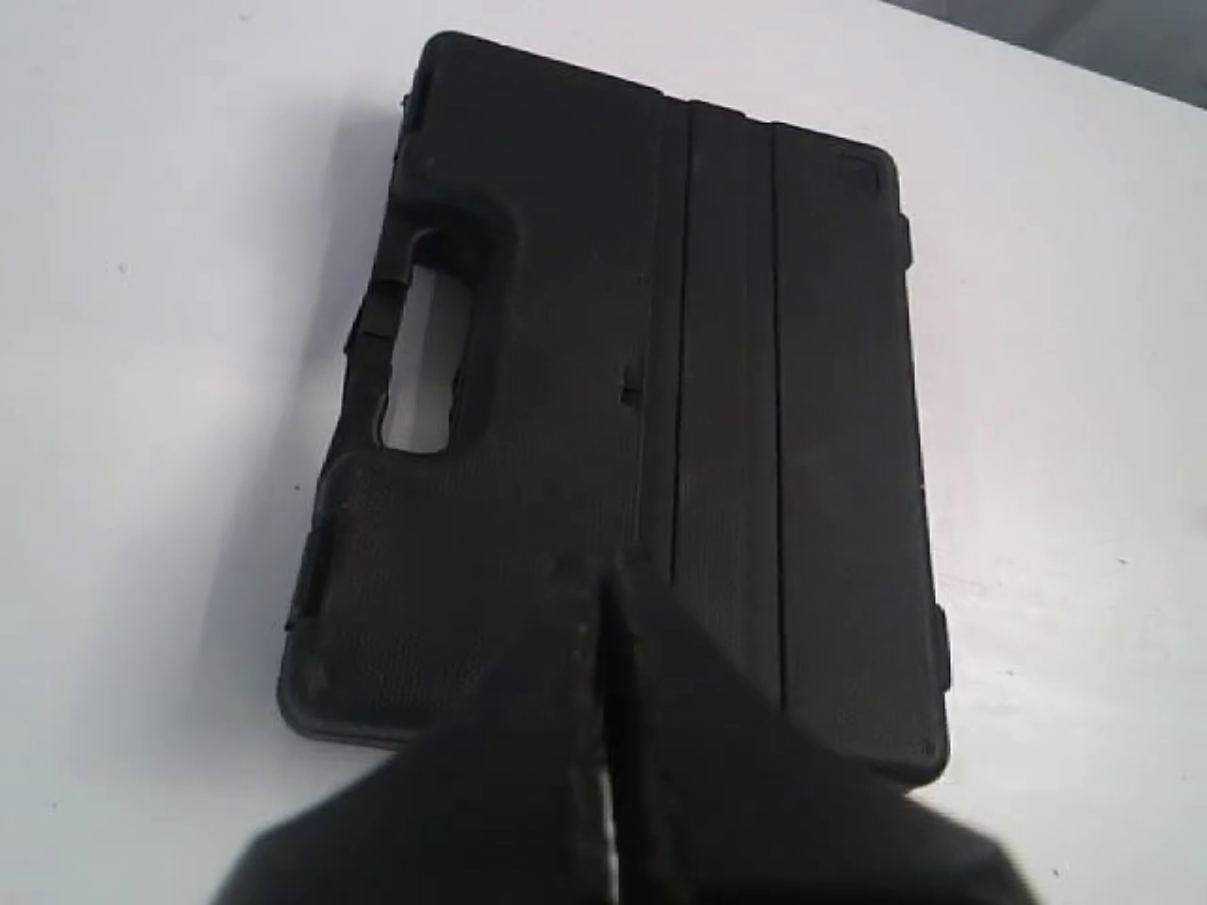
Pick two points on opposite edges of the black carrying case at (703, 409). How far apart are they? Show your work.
True size: about 21.4 cm
Opposite edges: (345, 383), (917, 426)
Apparent size = sqrt((917 - 345)^2 + (426 - 383)^2) = 574 px
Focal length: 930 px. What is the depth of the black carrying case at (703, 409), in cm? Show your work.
Depth = focal length * true size / apparent size = 930 * 21.4 / 574 = 34.7 cm
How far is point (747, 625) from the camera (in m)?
0.306
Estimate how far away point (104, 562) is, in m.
0.314
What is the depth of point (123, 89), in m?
0.389
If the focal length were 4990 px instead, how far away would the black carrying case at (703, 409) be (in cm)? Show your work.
Depth = focal length * true size / apparent size = 4990 * 21.4 / 574 = 186.0 cm
